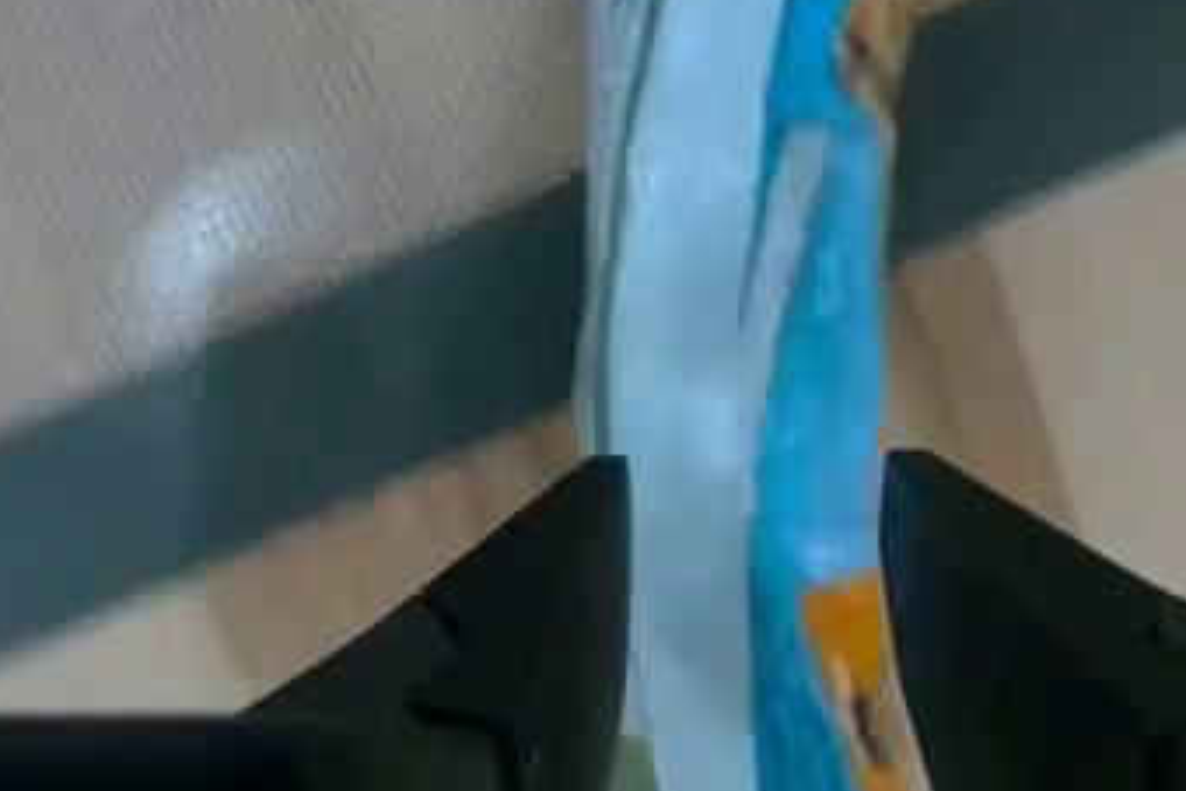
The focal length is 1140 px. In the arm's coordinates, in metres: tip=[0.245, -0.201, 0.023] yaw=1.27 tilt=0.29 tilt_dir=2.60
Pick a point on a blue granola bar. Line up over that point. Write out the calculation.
Blue granola bar: pixel (757, 337)
Spot straight below the gripper: (751, 483)
Error right in the picture ≈ 0.002 m
Error up in the picture ≈ 0.015 m
Picture right, in the arm's axes = (cos(yaw), sin(yaw)) = (cos(1.27), sin(1.27)) = (0.296, 0.955)
Picture up, in the arm's axes = (-sin(yaw), cos(yaw)) = (-0.955, 0.296)
Move = error right * picture right + error up * picture up = 0.002 * (0.296, 0.955) + 0.015 * (-0.955, 0.296) = (-0.014, 0.006) m
Goal = tip + move = (0.245, -0.201) + (-0.014, 0.006) = (0.231, -0.195) m
Length of the move = sqrt((-0.014)^2 + 0.006^2) = 0.015 m
Lined up before moving (within 0.02 m)? 0.015 < 0.02, so yes
